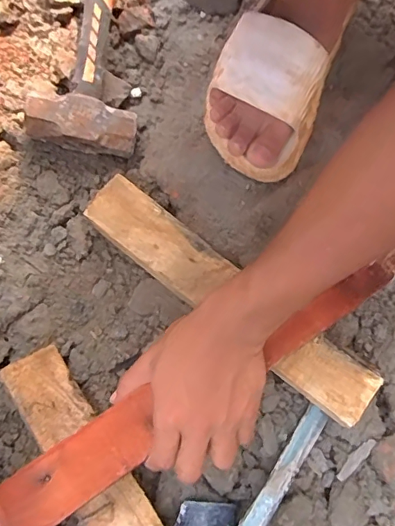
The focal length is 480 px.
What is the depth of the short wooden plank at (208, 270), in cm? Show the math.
Edge pixels: (95, 194), (367, 406)
Physical span ≈ 33.5 cm
Span in the image = √((367 - 95)² + (406 - 194)²) = 345 px
Distance from the camera = focal length × physical span / span in the image = 480 × 33.5 / 345 = 46.6 cm
